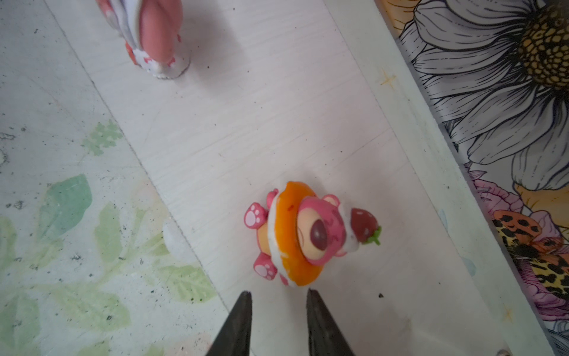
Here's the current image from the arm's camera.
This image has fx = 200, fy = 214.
Question: I need the actual distance from point 137,168 to point 470,172, not the on-screen one. Give it in m. A rough figure will do. Digits only.
Answer: 0.48

Question: Report the point-to-point distance between point 253,139 and point 432,190. Give it in m. A rough figure will do. Digits only.
Answer: 0.28

Question: closer to camera: point 312,181 or point 432,190?
Answer: point 312,181

Question: distance from camera to point 471,49? Give it in m. A rough figure will do. Digits only.
Answer: 0.27

Question: How far into the scene is point 137,168, counting from the camera? Give it in m. A rough figure will do. Digits only.
Answer: 0.18

Question: Tell me: point 253,139 or point 470,172, which is nearer the camera?
Answer: point 253,139

